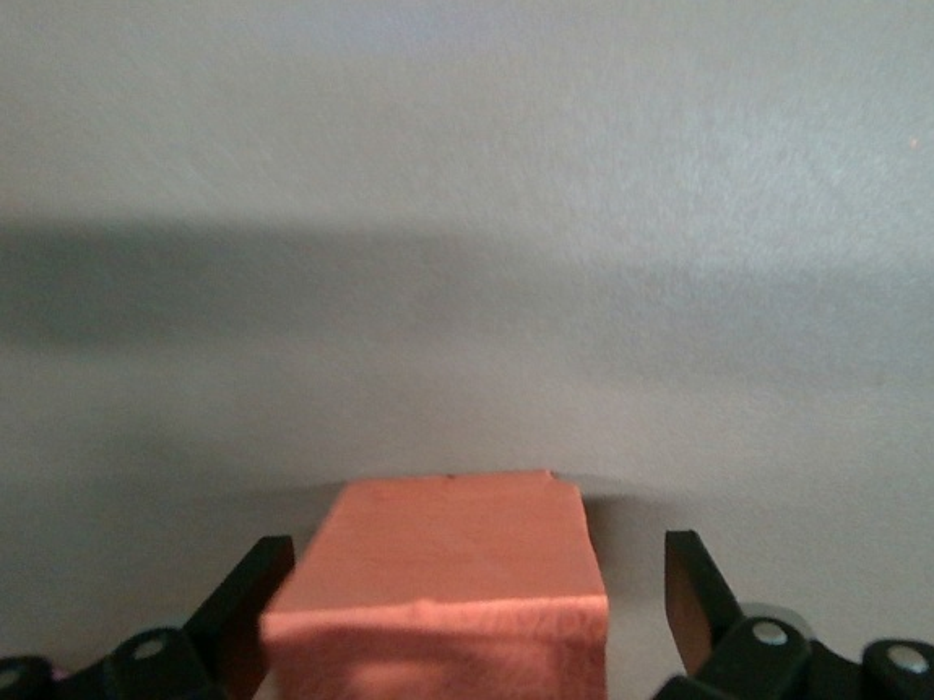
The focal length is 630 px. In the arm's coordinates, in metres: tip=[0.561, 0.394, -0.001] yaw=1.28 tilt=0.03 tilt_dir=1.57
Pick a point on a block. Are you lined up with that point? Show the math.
Block: at (439, 587)
Going straight down, the gripper lands at: (481, 541)
Error right in the picture ≈ -0.006 m
Error up in the picture ≈ 0.016 m, after correcting for the viewing angle (in raw pixels, the point is below the landing spot)
Picture right, in the arm's axes = (cos(yaw), sin(yaw)) = (cos(1.28), sin(1.28)) = (0.287, 0.958)
Picture up, in the arm's axes = (-sin(yaw), cos(yaw)) = (-0.958, 0.287)
Move = error right × picture right + error up × picture up = -0.006 × (0.287, 0.958) + 0.016 × (-0.958, 0.287) = (-0.017, -0.001) m
Target = tip + move = (0.561, 0.394) + (-0.017, -0.001) = (0.544, 0.393) m
Distance to move = √((-0.017)² + (-0.001)²) = 0.017 m
Lined up (within 0.02 m)? 0.017 < 0.02, so yes
